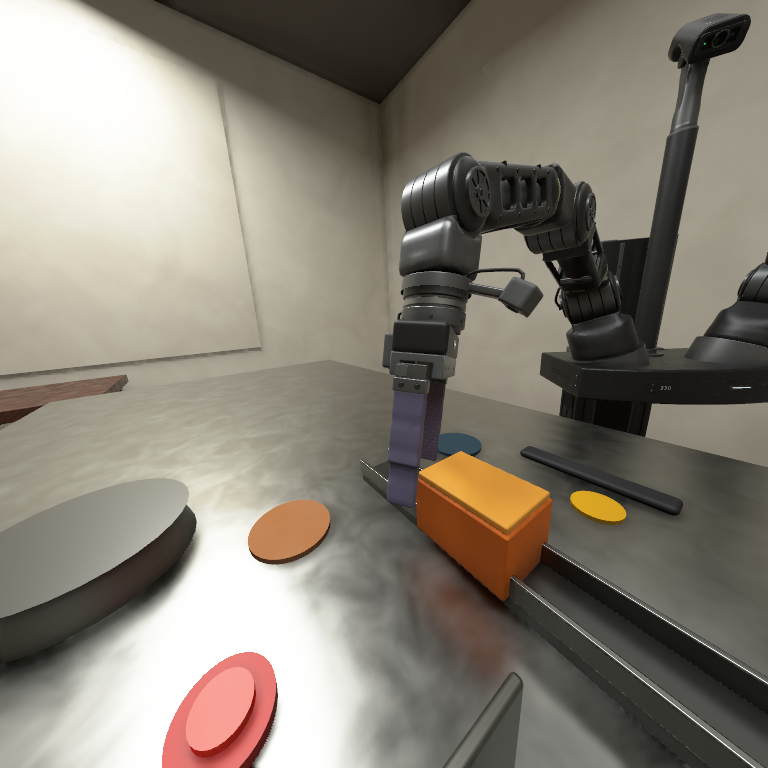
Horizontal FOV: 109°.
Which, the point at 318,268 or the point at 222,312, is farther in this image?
the point at 318,268

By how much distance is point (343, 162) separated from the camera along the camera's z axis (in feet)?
7.944

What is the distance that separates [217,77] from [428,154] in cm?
154.9

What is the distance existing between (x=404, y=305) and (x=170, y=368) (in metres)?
2.316

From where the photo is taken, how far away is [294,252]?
2.316 meters

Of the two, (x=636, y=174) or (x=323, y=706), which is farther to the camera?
(x=636, y=174)

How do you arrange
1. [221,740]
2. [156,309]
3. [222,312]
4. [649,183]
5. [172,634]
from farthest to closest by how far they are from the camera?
[222,312]
[156,309]
[649,183]
[172,634]
[221,740]

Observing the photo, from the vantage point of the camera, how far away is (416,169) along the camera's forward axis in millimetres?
2320

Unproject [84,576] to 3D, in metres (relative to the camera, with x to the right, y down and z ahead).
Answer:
(-0.249, 0.160, 0.225)

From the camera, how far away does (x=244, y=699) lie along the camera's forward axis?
0.543 feet

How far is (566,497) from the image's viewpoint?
0.342 m

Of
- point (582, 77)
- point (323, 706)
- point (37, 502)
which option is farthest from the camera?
point (582, 77)

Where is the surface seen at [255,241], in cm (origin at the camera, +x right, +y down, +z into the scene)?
(-101.4, -112.4, 213.5)

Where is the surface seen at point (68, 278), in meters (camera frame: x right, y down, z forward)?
(-1.865, -0.624, 1.600)

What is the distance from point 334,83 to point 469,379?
2728 millimetres

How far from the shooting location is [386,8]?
173.1 cm

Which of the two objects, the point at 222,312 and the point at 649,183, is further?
the point at 222,312

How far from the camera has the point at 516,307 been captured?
22.1cm

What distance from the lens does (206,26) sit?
1.765 m

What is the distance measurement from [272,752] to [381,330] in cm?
292.8

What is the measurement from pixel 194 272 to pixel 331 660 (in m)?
2.399

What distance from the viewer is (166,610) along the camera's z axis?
9.20 inches

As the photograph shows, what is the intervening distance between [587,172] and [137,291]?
2.755 meters
